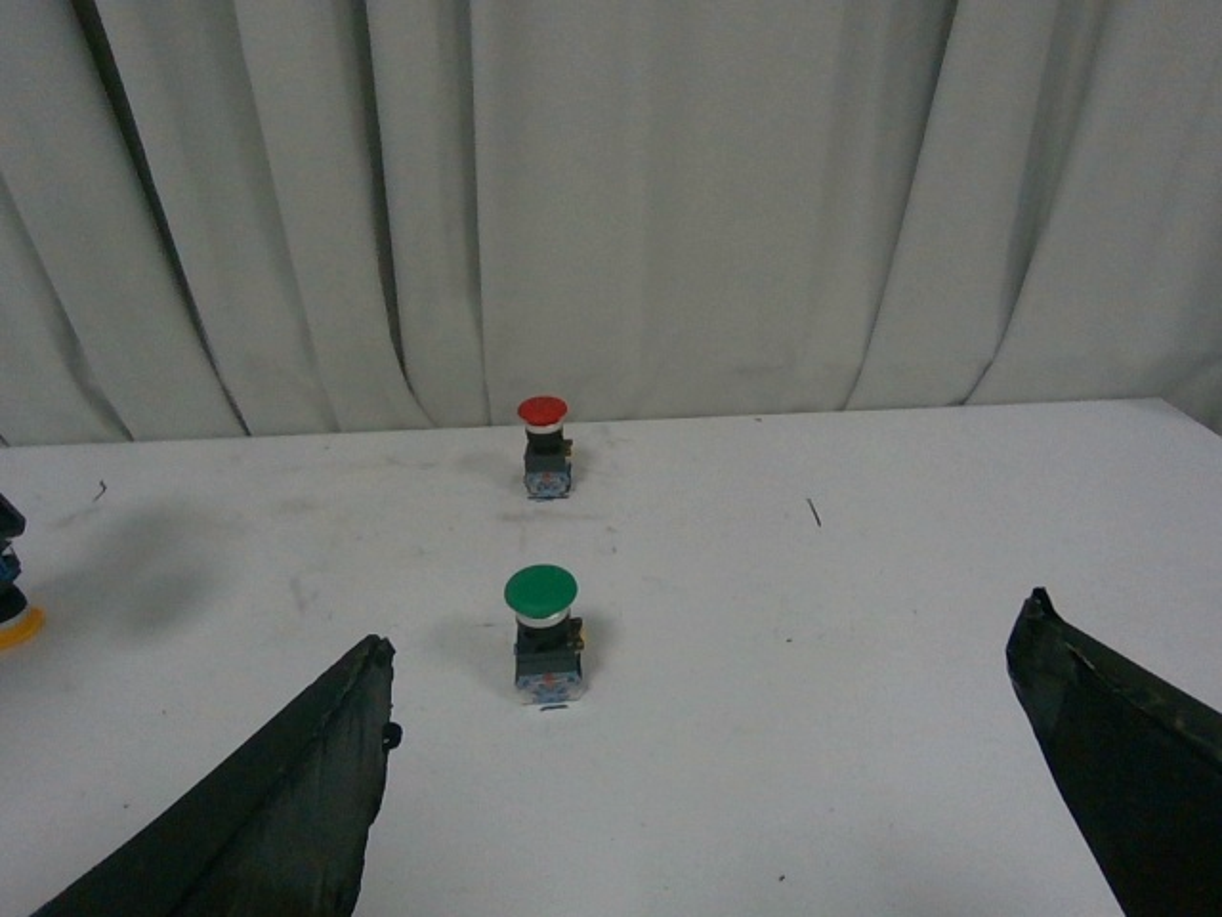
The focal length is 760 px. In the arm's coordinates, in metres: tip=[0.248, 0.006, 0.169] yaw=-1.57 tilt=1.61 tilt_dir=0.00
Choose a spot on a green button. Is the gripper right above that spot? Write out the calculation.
Green button: at (543, 631)
Spot straight below the gripper: below the picture
Gap right in the picture ≈ -0.050 m
Gap up in the picture ≈ 0.231 m
Picture right, in the arm's axes = (cos(yaw), sin(yaw)) = (cos(-1.57), sin(-1.57)) = (0.001, -1.000)
Picture up, in the arm's axes = (-sin(yaw), cos(yaw)) = (1.000, 0.001)
Move = gap right × picture right + gap up × picture up = -0.050 × (0.001, -1.000) + 0.231 × (1.000, 0.001) = (0.231, 0.050) m
New position = tip + move = (0.248, 0.006) + (0.231, 0.050) = (0.479, 0.056) m
Length of the move = √(0.231² + 0.050²) = 0.236 m
Lined up (within 0.02 m)? 0.236 ≥ 0.02, so no
